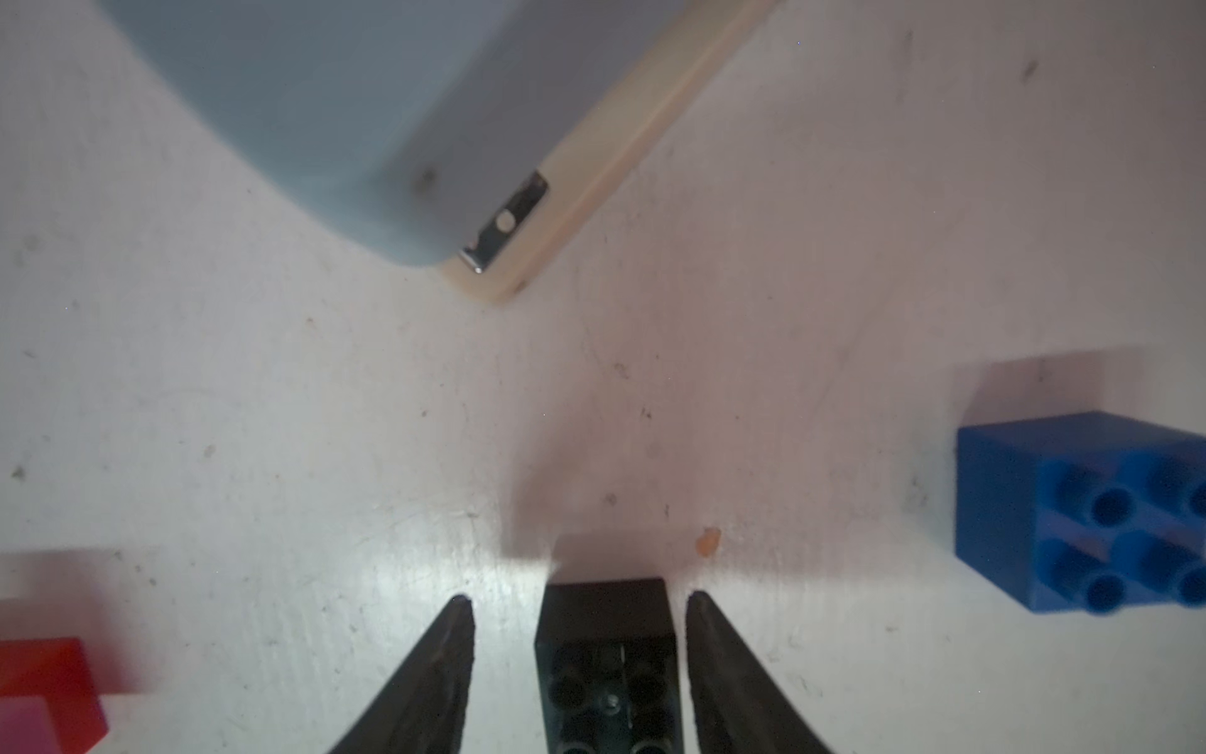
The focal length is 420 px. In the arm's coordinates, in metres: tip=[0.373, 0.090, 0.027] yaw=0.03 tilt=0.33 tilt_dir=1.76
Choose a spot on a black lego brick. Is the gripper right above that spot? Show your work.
Black lego brick: at (607, 646)
Going straight down, the gripper lands at: (588, 589)
Gap right in the picture ≈ 0.005 m
Gap up in the picture ≈ -0.006 m
Picture right, in the arm's axes = (cos(yaw), sin(yaw)) = (cos(0.03), sin(0.03)) = (1.000, 0.030)
Picture up, in the arm's axes = (-sin(yaw), cos(yaw)) = (-0.030, 1.000)
Move = gap right × picture right + gap up × picture up = 0.005 × (1.000, 0.030) + (-0.006) × (-0.030, 1.000) = (0.005, -0.006) m
New position = tip + move = (0.373, 0.090) + (0.005, -0.006) = (0.378, 0.084) m
Distance to move = √(0.005² + (-0.006)²) = 0.008 m
Lined up (within 0.02 m)? 0.008 < 0.02, so yes
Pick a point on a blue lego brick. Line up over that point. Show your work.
Blue lego brick: at (1076, 516)
Going straight down, the gripper lands at: (588, 589)
Gap right in the picture ≈ 0.099 m
Gap up in the picture ≈ 0.027 m
Picture right, in the arm's axes = (cos(yaw), sin(yaw)) = (cos(0.03), sin(0.03)) = (1.000, 0.030)
Picture up, in the arm's axes = (-sin(yaw), cos(yaw)) = (-0.030, 1.000)
Move = gap right × picture right + gap up × picture up = 0.099 × (1.000, 0.030) + 0.027 × (-0.030, 1.000) = (0.098, 0.030) m
New position = tip + move = (0.373, 0.090) + (0.098, 0.030) = (0.471, 0.120) m
Distance to move = √(0.098² + 0.030²) = 0.102 m
Lined up to begin with (within 0.02 m)? 0.102 ≥ 0.02, so no
